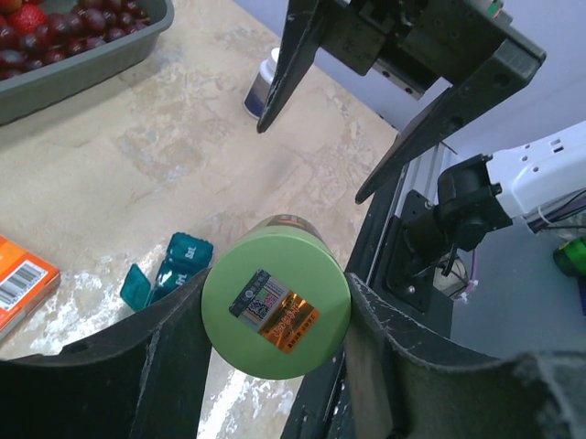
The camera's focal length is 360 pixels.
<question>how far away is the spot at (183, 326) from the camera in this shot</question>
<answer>approx. 10.1 centimetres</answer>
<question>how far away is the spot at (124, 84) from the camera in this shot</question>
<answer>approx. 41.5 centimetres</answer>
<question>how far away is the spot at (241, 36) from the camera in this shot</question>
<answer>approx. 57.4 centimetres</answer>
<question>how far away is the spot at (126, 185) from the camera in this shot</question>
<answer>approx. 35.6 centimetres</answer>
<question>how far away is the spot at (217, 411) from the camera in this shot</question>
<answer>approx. 29.6 centimetres</answer>
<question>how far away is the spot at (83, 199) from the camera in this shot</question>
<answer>approx. 32.9 centimetres</answer>
